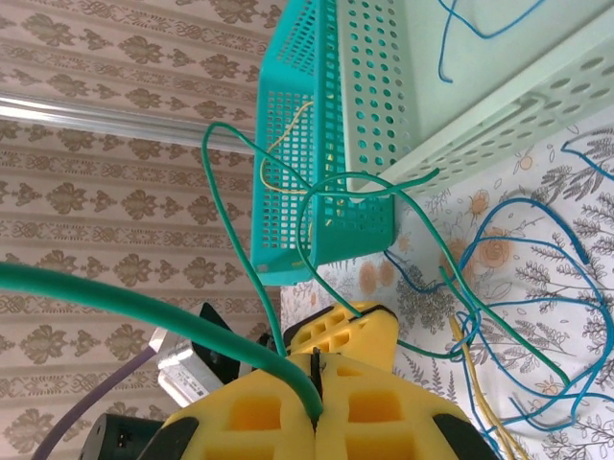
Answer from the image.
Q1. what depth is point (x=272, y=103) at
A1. Its depth is about 59.6 centimeters.

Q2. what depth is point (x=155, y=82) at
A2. Its depth is about 72.3 centimeters.

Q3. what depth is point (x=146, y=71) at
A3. Its depth is about 69.2 centimeters.

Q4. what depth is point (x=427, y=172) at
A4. Its depth is about 28.3 centimeters.

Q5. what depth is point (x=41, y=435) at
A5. Its depth is about 63.8 centimeters.

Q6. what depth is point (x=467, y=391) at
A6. Its depth is about 29.0 centimeters.

